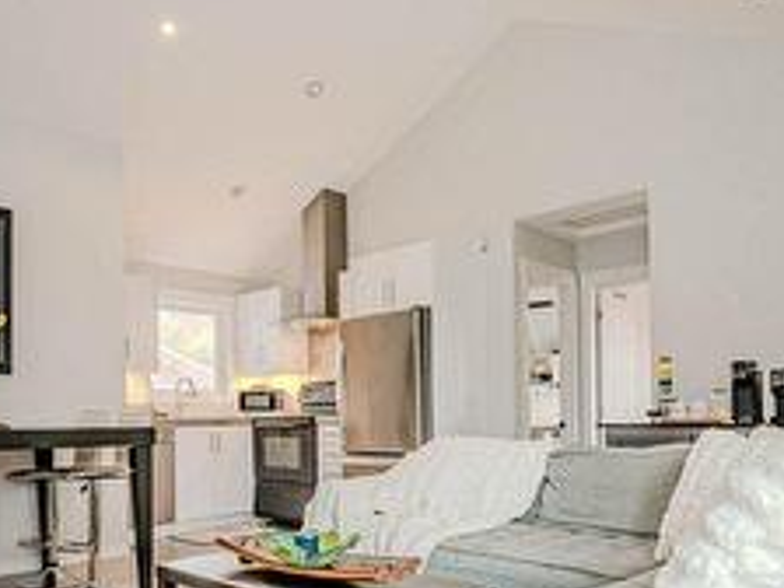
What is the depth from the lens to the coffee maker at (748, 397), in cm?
382.0
